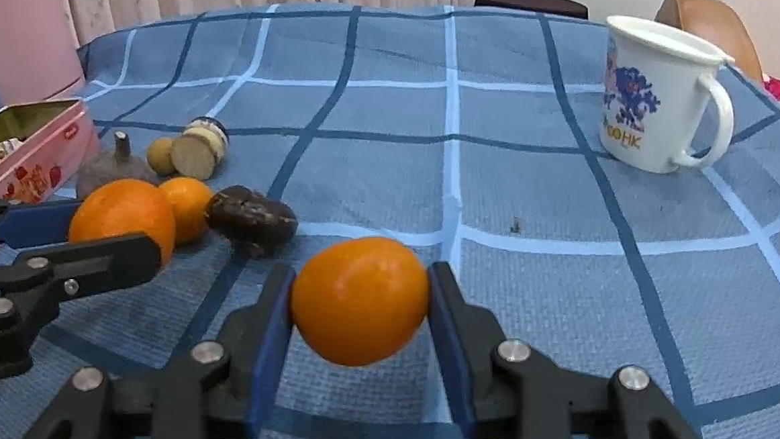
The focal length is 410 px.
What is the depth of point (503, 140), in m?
0.286
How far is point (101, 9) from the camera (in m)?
0.947
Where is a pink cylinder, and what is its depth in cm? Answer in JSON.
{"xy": [28, 39], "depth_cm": 38.0}
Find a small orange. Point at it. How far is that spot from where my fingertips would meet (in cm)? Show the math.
Where the fingertips would meet: pixel (360, 284), depth ≈ 12.9 cm
Small orange: pixel (360, 297), depth ≈ 10.0 cm
Ahead = object depth - fingertip depth = 10.0 - 12.9 = -2.9 cm
Right of the fingertips ≈ 0.0 cm
Down from the fingertips ≈ -0.5 cm
Total distance = √(ahead² + right² + down²) = √((-2.9)² + 0.0² + (-0.5)²) = 2.9 cm
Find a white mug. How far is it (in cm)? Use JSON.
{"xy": [662, 82], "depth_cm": 20.9}
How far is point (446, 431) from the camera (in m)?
0.117
